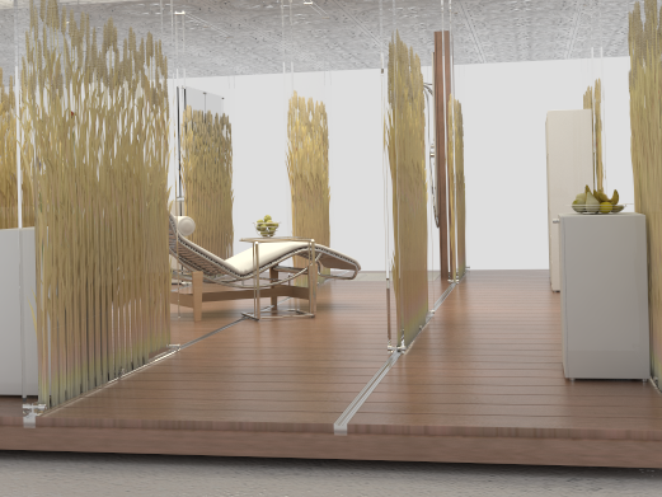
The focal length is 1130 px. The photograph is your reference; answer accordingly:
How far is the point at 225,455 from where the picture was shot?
14.0 feet

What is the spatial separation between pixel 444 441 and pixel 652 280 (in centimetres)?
134

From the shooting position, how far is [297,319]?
7685mm

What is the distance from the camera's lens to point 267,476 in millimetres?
4154

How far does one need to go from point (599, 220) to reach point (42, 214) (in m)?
2.39

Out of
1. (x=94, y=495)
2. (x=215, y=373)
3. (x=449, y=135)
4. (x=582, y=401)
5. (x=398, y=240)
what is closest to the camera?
(x=94, y=495)

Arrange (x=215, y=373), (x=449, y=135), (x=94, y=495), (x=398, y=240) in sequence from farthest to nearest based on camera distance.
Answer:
(x=449, y=135) > (x=398, y=240) > (x=215, y=373) > (x=94, y=495)

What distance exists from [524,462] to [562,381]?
1.05 m

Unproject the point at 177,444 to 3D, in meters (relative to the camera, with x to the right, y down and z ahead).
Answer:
(-0.59, 0.74, 4.31)

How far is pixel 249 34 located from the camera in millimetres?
13562

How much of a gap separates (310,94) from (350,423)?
618cm

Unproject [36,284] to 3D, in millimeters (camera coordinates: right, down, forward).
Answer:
(-1176, 142, 4462)

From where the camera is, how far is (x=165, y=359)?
5.97m

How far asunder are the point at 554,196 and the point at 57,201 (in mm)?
5457

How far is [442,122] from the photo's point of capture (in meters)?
11.0

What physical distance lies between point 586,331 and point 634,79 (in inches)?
49.5

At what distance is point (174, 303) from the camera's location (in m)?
6.16

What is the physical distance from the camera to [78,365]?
4838mm

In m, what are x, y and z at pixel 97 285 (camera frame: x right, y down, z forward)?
(-1.05, 0.17, 5.06)

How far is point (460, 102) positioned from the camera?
11.2 m

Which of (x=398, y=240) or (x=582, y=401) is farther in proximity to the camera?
(x=398, y=240)

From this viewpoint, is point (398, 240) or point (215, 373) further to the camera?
point (398, 240)

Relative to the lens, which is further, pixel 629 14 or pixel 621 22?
pixel 621 22
